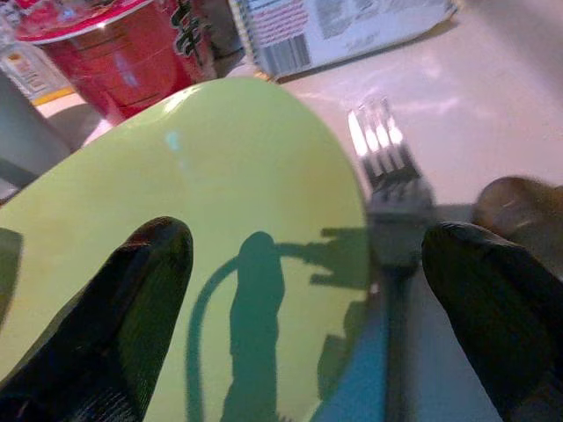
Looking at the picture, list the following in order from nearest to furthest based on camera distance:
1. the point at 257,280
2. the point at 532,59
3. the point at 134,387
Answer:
the point at 134,387 < the point at 257,280 < the point at 532,59

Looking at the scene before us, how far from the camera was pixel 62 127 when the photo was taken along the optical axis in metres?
0.315

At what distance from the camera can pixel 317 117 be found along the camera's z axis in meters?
0.186

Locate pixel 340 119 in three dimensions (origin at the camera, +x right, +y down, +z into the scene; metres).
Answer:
(0.036, -0.054, 0.214)

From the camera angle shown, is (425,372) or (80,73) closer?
(425,372)

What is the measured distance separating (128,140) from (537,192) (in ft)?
0.757

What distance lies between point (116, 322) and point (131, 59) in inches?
8.44

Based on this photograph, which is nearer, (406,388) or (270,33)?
(406,388)

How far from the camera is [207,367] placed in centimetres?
12.6

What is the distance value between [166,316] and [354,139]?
14.4cm

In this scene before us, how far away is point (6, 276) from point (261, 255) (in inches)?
5.76

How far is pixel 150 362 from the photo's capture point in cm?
7.4

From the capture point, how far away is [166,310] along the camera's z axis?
0.269 feet

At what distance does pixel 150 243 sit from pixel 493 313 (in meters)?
0.074

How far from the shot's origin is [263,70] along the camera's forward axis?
25.3 centimetres

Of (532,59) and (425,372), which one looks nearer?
(425,372)

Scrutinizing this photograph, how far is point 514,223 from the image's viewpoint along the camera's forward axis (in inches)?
5.51

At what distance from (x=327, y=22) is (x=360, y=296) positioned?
0.608ft

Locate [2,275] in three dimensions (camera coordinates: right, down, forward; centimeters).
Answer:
(-15.0, 3.6, 19.0)

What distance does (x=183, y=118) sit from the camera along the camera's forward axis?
9.20 inches

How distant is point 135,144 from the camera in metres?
0.234

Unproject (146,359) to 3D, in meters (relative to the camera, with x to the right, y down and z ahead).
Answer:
(-0.027, 0.031, 0.071)

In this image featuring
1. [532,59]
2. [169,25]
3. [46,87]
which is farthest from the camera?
[46,87]
